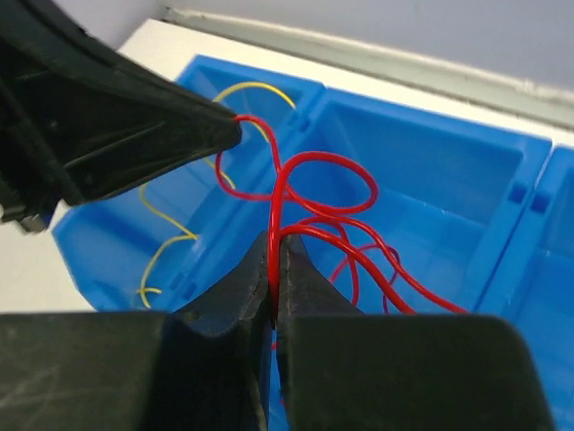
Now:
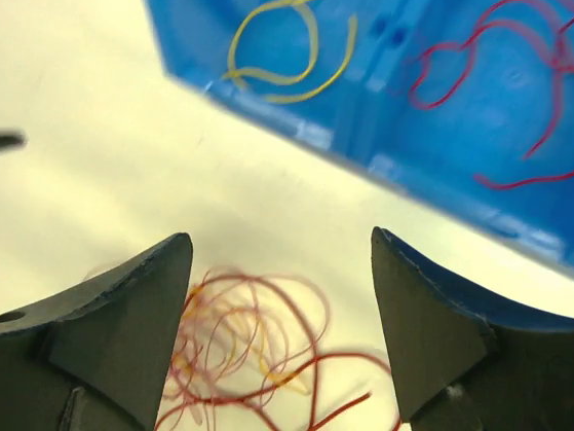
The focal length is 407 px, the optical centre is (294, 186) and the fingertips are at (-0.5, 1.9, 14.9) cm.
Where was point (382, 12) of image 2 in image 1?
[182, 270]
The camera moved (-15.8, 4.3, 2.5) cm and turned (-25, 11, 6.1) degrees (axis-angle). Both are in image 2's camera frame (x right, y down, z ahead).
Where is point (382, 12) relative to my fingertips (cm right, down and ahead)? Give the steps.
In image 1: (182, 270)
Lens distortion: small
Corrected for the turn = (182, 270) rotated by (25, -11, -6.1) degrees = (92, 106)
Shift in x = 92 − 382 = -290 px
Pixels from centre = 92 − 294 = -202 px
Depth = (focal length × move right − pixels from centre × move ahead) / shift = (407 × (-15.8) − (-202) × 2.5) / (-290) = (-6430.6 − (-505)) / (-290) = -5925.6 / (-290) = 20.4 cm
Right of the camera = (x − centre x) × depth / focal length = (382 − 294) × 20.4 / 407 = 4.4 cm
Down from the camera = (y − centre y) × depth / focal length = (12 − 186) × 20.4 / 407 = -8.7 cm
Offset = (right, down, depth) − fingertips = (4.4, -8.7, 20.4) − (-0.5, 1.9, 14.9) = (4.9, -10.6, 5.5) cm
Between the fingers? no
